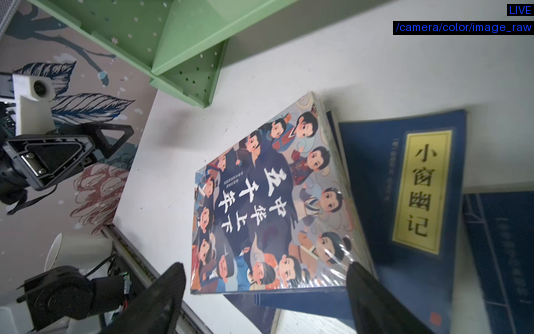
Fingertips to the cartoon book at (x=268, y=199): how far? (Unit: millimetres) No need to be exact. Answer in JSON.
{"value_mm": 112}
